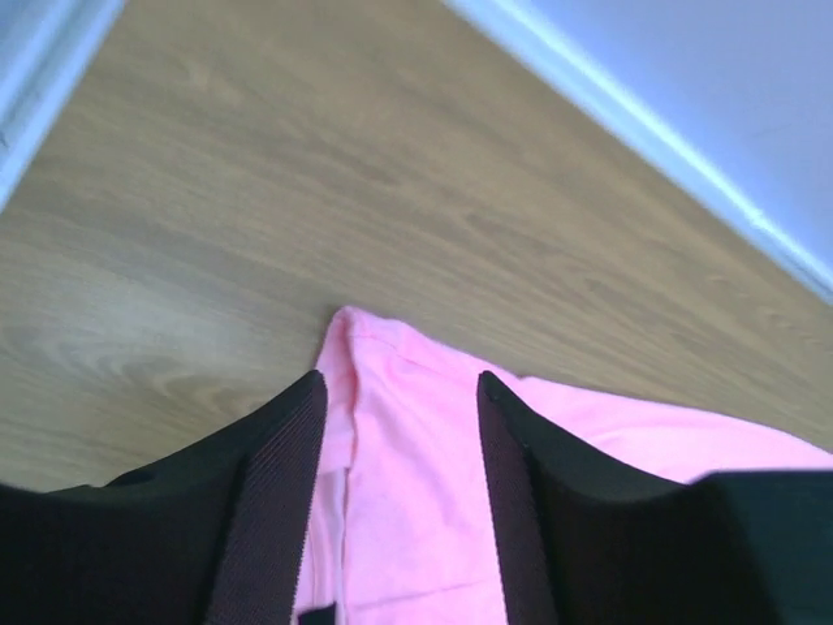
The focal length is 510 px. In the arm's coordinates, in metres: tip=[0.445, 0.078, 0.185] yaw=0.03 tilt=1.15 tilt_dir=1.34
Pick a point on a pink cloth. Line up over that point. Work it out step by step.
Pink cloth: pixel (400, 539)
Spot straight below the gripper: (274, 396)
Error right in the picture ≈ 0.080 m
Error up in the picture ≈ -0.086 m
Picture right, in the arm's axes = (cos(yaw), sin(yaw)) = (cos(0.03), sin(0.03)) = (1.000, 0.030)
Picture up, in the arm's axes = (-sin(yaw), cos(yaw)) = (-0.030, 1.000)
Move = error right · picture right + error up · picture up = 0.080 · (1.000, 0.030) + (-0.086) · (-0.030, 1.000) = (0.083, -0.084) m
Goal = tip + move = (0.445, 0.078) + (0.083, -0.084) = (0.528, -0.006) m
Distance to move = √(0.083² + (-0.084)²) = 0.118 m
Lined up before moving (within 0.02 m)? 0.118 ≥ 0.02, so no
